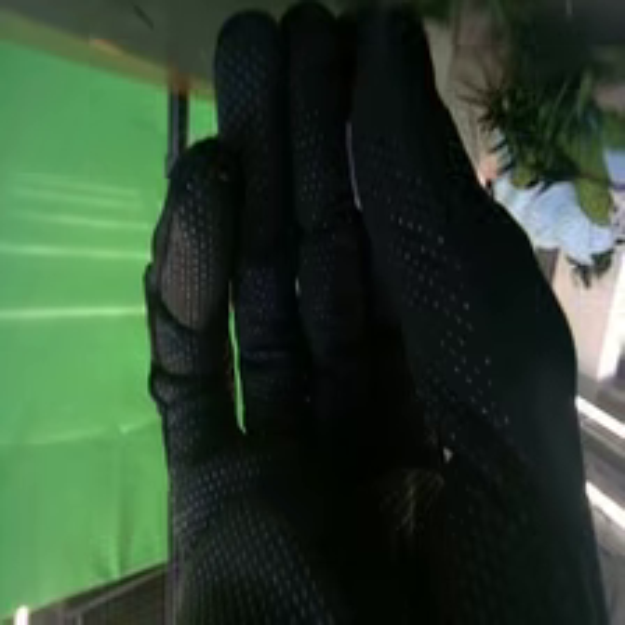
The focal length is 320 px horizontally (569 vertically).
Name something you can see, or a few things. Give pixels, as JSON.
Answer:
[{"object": "light-blue flower", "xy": [556, 216]}]

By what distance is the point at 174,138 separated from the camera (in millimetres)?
364
